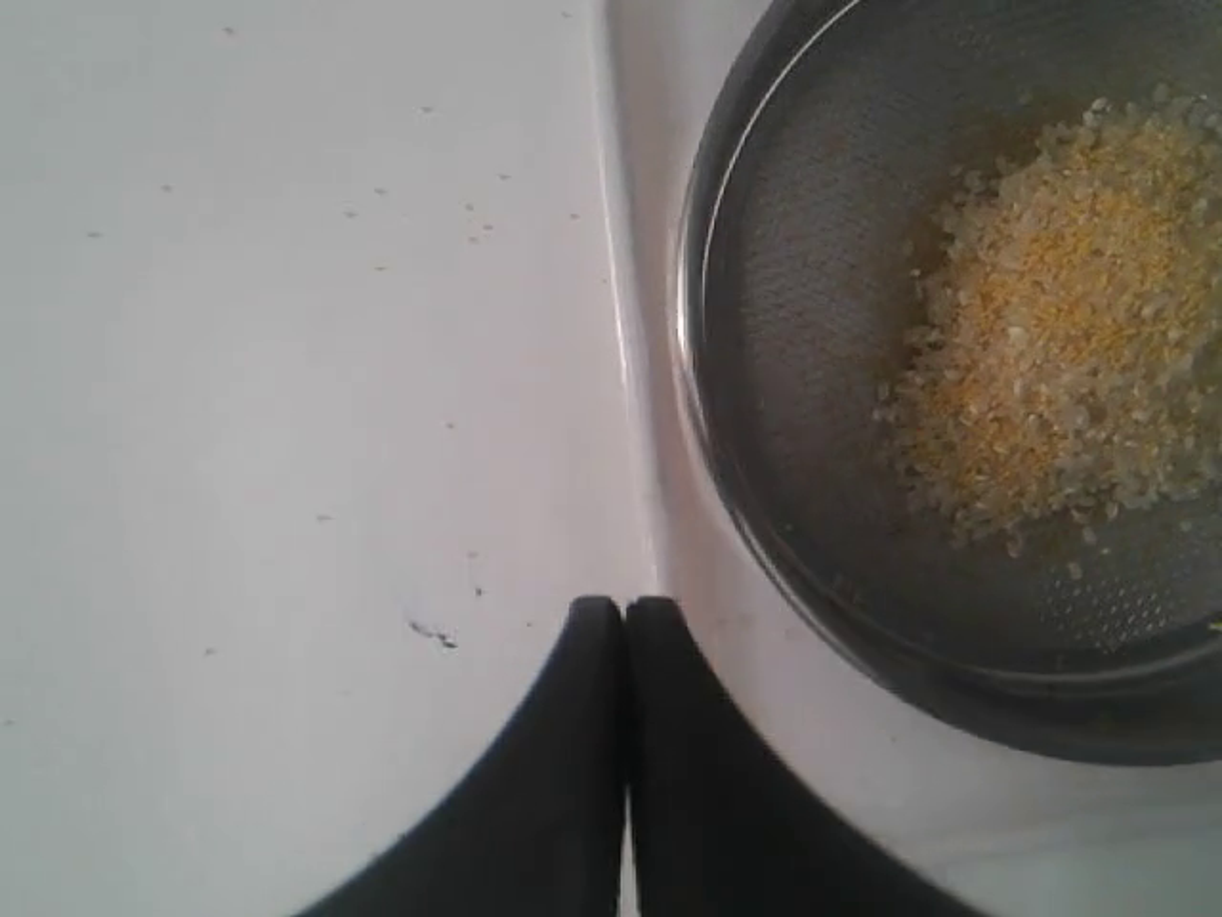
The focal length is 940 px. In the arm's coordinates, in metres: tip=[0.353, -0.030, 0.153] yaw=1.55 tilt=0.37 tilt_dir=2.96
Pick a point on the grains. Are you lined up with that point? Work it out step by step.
Grains: pixel (1070, 344)
Spot straight below the gripper: (583, 534)
Error right in the image ≈ 0.122 m
Error up in the image ≈ 0.051 m
Image right, in the arm's axes = (cos(yaw), sin(yaw)) = (cos(1.55), sin(1.55)) = (0.021, 1.000)
Image up, in the arm's axes = (-sin(yaw), cos(yaw)) = (-1.000, 0.021)
Move = error right × image right + error up × image up = 0.122 × (0.021, 1.000) + 0.051 × (-1.000, 0.021) = (-0.048, 0.123) m
New position = tip + move = (0.353, -0.030) + (-0.048, 0.123) = (0.305, 0.093) m
Length of the move = √((-0.048)² + 0.123²) = 0.132 m
Lined up (within 0.02 m)? 0.132 ≥ 0.02, so no
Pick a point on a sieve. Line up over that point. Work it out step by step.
Sieve: pixel (802, 287)
Spot straight below the gripper: (583, 534)
Error right in the image ≈ 0.060 m
Error up in the image ≈ 0.067 m
Image right, in the arm's axes = (cos(yaw), sin(yaw)) = (cos(1.55), sin(1.55)) = (0.021, 1.000)
Image up, in the arm's axes = (-sin(yaw), cos(yaw)) = (-1.000, 0.021)
Move = error right × image right + error up × image up = 0.060 × (0.021, 1.000) + 0.067 × (-1.000, 0.021) = (-0.066, 0.061) m
New position = tip + move = (0.353, -0.030) + (-0.066, 0.061) = (0.287, 0.031) m
Length of the move = √((-0.066)² + 0.061²) = 0.090 m
Lined up before moving (within 0.02 m)? 0.090 ≥ 0.02, so no
